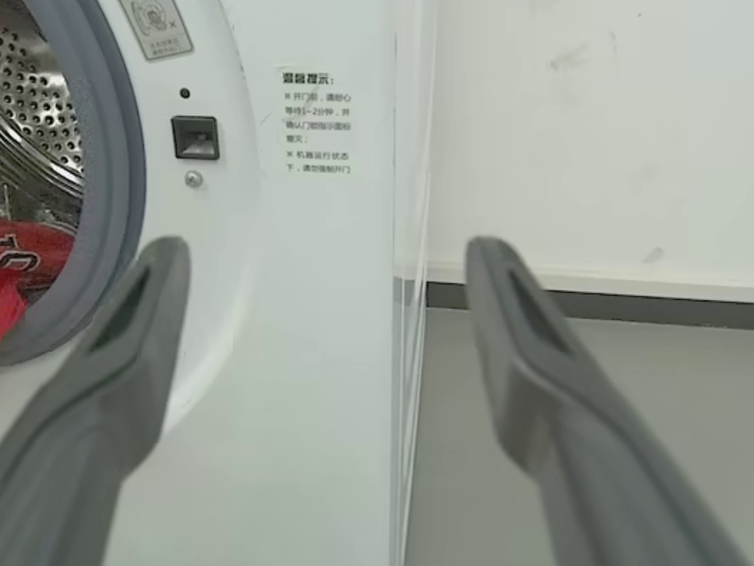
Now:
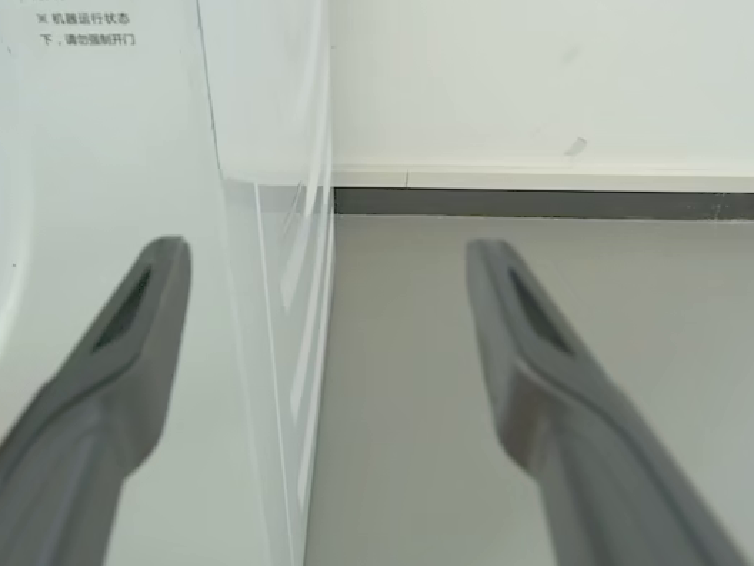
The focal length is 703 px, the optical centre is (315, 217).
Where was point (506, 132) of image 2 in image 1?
[585, 238]
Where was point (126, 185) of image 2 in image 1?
[326, 268]
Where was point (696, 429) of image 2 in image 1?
out of view
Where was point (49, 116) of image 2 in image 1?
[280, 217]
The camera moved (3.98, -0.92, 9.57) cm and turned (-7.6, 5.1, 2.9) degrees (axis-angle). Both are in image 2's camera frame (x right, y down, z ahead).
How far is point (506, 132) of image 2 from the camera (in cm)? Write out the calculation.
Match in image 1: (585, 238)
Lens distortion: small
With the camera's turn undone = (585, 238) rotated by (7.6, -5.1, -2.9) degrees = (515, 133)
Disparity in x = 515 - 506 = 9 px, too small to triangulate
Depth by eye ~ 86.3 cm
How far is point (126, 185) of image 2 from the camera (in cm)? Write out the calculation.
Match in image 1: (326, 268)
Lens distortion: small
With the camera's turn undone = (326, 268) rotated by (7.6, -5.1, -2.9) degrees = (263, 176)
Disparity in x = 263 - 126 = 137 px
Pixels from centre = 263 - 315 = -52 px
Depth = (focal length * move right - pixels from centre * move ahead) / disparity = (703 * 3.98 - (-52) * 9.57) / 137 = (2797.94 - (-497.64)) / 137 = 3295.58 / 137 = 24.1 cm
